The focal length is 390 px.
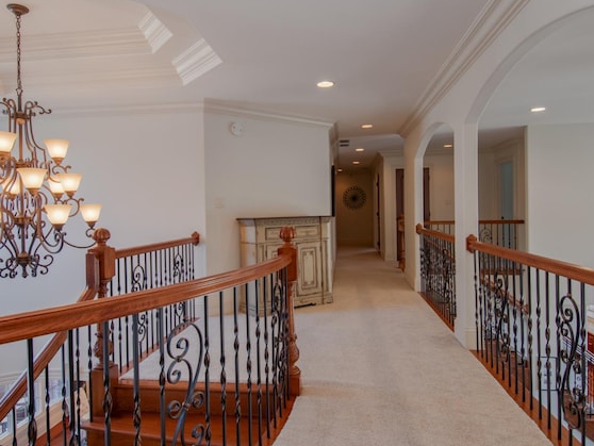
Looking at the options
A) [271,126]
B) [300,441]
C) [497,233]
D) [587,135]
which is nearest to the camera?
[300,441]

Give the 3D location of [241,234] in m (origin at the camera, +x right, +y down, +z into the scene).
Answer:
(-0.69, 0.14, 4.81)

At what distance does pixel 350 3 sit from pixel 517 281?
6.45 meters

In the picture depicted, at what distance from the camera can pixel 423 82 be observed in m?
3.93

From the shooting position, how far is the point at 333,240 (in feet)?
26.5

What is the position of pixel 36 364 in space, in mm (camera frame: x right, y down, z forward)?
(-1364, 740, 2042)

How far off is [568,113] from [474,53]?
12.3 ft

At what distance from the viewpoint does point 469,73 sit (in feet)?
10.5

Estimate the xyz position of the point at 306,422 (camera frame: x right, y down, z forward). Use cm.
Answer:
(5, 116, 231)

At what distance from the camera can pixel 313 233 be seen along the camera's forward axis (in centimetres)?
491

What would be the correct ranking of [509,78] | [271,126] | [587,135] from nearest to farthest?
[509,78] < [271,126] < [587,135]

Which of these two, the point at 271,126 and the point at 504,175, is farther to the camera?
the point at 504,175

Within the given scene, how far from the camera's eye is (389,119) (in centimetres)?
558

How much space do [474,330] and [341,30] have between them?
2.69 meters

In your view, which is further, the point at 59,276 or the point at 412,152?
the point at 412,152

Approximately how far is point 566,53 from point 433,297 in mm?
3005

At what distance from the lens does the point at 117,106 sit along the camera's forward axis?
178 inches

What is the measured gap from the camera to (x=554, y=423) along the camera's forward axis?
2362mm

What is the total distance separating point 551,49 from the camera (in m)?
3.23

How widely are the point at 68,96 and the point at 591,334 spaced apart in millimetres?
7596

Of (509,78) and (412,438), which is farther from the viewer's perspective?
(509,78)

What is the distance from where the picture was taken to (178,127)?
4540 mm

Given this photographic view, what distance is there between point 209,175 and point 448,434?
3490 millimetres
